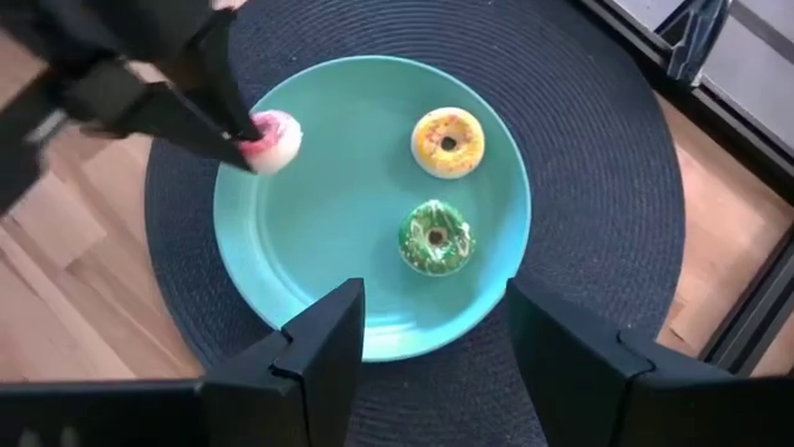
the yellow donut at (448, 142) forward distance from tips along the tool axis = 18.9 centimetres
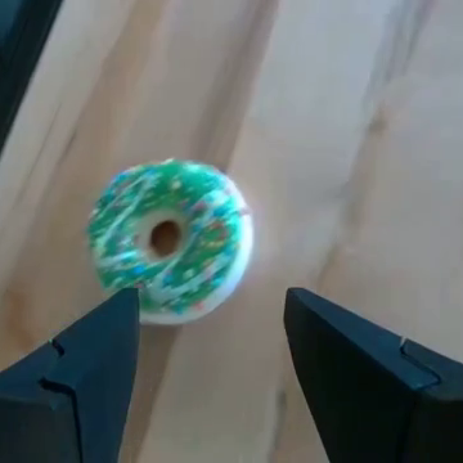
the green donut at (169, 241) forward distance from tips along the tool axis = 2.0 centimetres
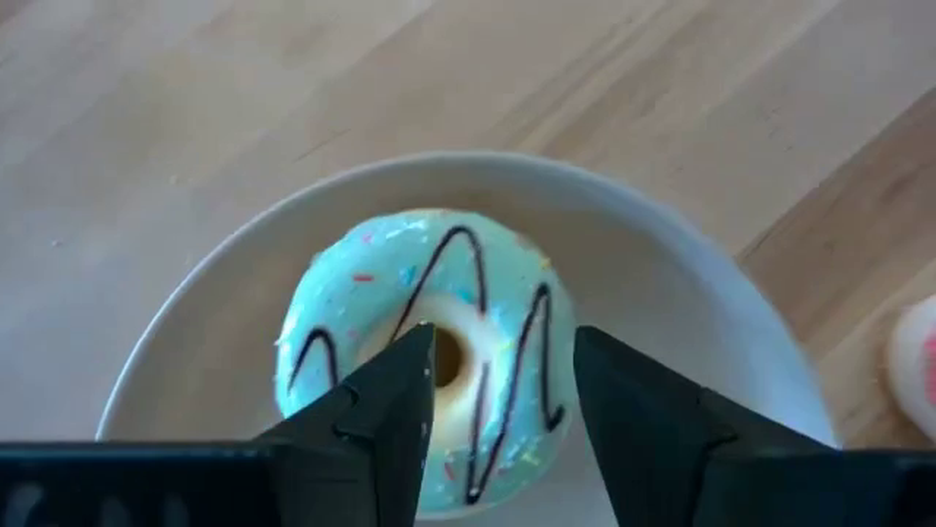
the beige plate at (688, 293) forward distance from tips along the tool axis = 4.5 centimetres
